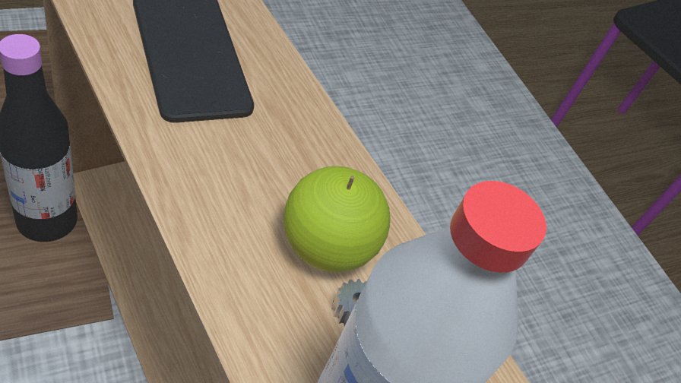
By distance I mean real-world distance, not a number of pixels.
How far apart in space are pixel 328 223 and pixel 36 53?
0.30 meters

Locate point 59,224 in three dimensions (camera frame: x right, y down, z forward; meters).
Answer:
(-0.282, 0.033, 0.690)

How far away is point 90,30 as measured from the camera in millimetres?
538

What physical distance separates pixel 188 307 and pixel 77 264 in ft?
0.40

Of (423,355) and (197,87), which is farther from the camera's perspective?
(197,87)

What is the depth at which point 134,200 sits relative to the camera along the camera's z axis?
0.75m

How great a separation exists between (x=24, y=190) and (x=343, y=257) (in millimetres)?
373

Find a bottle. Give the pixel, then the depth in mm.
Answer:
[444,297], 247 mm

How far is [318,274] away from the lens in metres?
0.44

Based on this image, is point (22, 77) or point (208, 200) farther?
point (22, 77)

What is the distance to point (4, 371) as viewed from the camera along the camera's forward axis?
2.011 ft

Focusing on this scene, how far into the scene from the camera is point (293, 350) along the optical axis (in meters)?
0.41

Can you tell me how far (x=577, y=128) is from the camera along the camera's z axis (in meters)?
2.15

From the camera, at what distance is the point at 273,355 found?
40.1cm

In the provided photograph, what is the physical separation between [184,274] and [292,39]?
64.0cm

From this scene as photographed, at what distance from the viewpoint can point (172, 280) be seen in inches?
27.59

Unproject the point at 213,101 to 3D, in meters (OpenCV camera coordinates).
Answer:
(-0.094, -0.067, 0.508)
